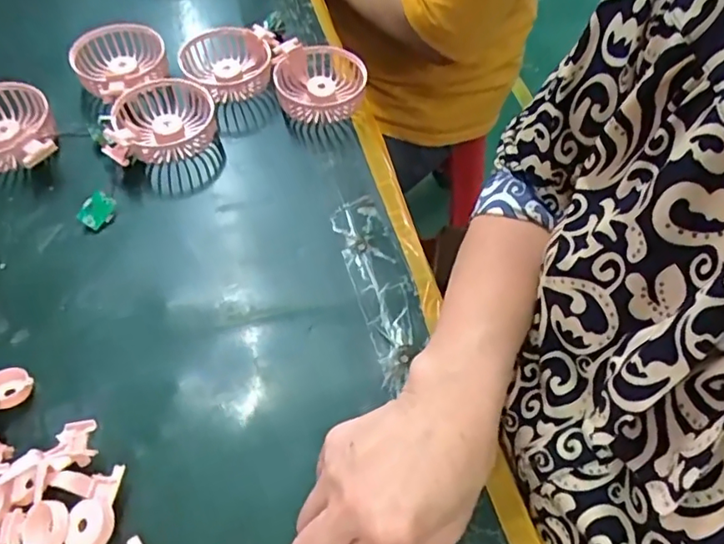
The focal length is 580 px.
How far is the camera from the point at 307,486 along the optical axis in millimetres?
380

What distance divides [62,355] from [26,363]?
0.078 feet

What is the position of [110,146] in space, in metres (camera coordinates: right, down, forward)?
(-0.218, -0.109, 0.504)

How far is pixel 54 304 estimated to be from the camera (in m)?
0.447

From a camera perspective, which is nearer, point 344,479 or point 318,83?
point 344,479

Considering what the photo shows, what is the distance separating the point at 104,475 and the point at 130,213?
23.0 centimetres

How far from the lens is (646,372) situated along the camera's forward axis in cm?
25.5

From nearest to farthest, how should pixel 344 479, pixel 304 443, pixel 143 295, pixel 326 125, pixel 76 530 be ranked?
pixel 344 479 → pixel 76 530 → pixel 304 443 → pixel 143 295 → pixel 326 125

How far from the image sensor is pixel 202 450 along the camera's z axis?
0.384 metres

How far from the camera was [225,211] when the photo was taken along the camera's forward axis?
19.85 inches

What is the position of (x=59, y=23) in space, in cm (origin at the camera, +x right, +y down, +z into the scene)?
(-35.1, -28.8, 67.4)

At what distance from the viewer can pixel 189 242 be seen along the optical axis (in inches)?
18.94

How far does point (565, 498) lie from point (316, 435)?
0.164m

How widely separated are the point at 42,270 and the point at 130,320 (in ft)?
0.318

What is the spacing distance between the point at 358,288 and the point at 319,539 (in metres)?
0.209

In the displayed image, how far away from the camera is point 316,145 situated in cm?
55.4

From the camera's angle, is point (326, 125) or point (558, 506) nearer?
point (558, 506)

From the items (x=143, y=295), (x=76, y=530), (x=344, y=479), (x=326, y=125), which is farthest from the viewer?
(x=326, y=125)

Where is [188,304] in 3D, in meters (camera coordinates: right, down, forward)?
(-0.133, 0.025, 0.446)

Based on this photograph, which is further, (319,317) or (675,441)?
(319,317)

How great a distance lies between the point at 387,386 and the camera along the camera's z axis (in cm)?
42.0

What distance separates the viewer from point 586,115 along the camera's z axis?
33.4 centimetres

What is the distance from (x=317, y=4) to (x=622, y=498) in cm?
59.4
